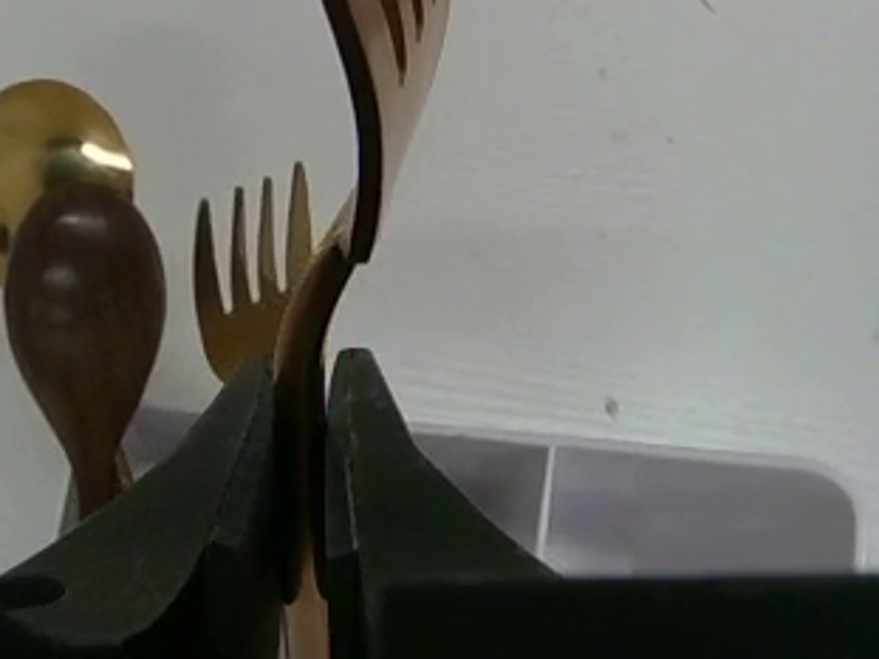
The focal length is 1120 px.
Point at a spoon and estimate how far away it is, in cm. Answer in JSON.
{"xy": [86, 272], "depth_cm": 22.0}
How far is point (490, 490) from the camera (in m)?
0.219
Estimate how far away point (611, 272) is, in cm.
33.2
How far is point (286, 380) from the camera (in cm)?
13.2
